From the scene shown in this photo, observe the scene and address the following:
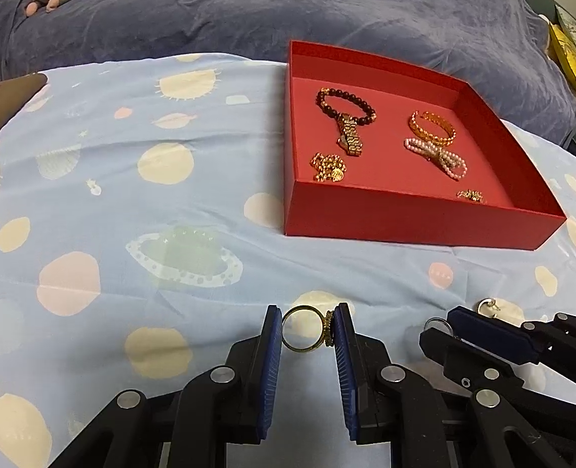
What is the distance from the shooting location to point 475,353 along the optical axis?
115mm

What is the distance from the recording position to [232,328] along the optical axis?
15.5cm

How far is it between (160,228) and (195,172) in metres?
0.056

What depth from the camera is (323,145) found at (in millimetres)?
264

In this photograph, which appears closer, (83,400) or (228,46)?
(83,400)

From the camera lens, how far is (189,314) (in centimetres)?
15.5

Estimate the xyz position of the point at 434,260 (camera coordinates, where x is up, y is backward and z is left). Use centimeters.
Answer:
(-1.8, -19.7, -10.0)

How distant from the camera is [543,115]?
76.4cm

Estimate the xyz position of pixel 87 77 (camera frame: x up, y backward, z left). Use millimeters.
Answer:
(195, -296, 255)

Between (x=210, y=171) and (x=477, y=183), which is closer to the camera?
(x=210, y=171)

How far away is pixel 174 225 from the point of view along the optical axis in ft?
0.619

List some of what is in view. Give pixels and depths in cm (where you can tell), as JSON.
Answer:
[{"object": "gold bangle", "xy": [432, 127]}, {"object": "gold chain", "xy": [328, 166]}, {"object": "pearl bow", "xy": [438, 157], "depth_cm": 27.0}, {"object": "blue patterned cloth", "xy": [82, 213], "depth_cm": 18.4}, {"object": "red tray", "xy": [409, 222], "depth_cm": 19.0}, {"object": "gold ring", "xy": [305, 328]}]

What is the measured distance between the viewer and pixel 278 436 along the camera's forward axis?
126 millimetres

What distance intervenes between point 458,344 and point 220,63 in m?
0.369

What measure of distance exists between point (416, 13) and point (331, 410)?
3.746 ft

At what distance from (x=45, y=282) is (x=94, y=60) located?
0.813 meters

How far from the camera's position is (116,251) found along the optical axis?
0.560 ft

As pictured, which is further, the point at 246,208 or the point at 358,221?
the point at 246,208
